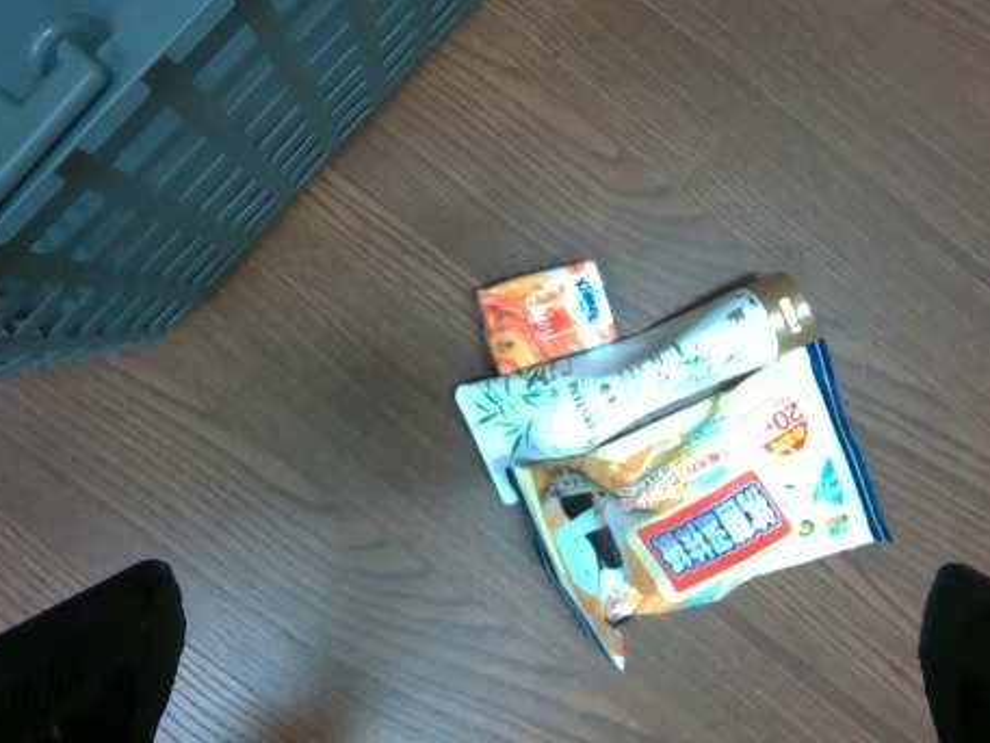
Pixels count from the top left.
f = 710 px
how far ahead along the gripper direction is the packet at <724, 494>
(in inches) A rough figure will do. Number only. 11
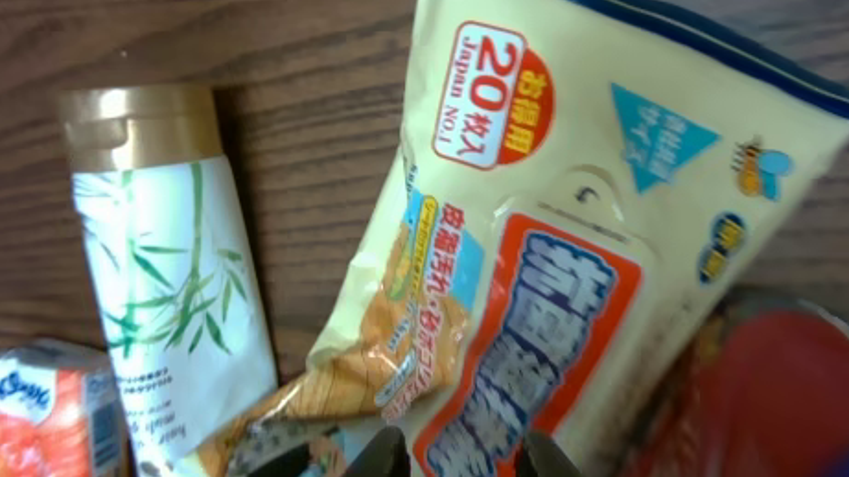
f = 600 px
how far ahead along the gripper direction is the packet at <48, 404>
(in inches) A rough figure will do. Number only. 4
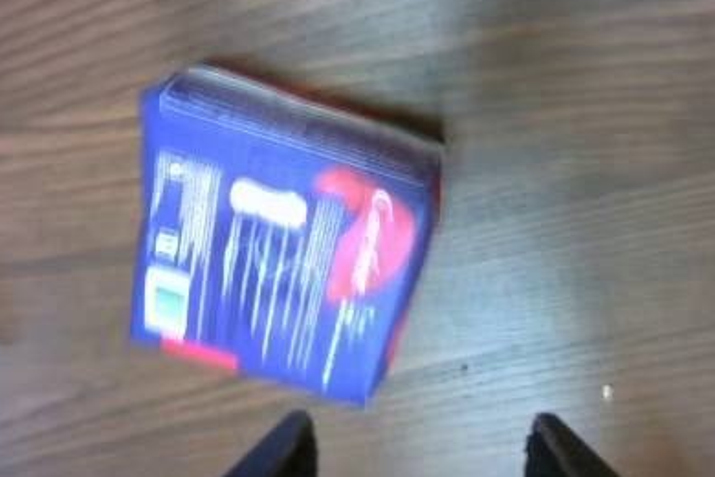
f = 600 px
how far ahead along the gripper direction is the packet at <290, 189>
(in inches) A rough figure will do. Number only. 5
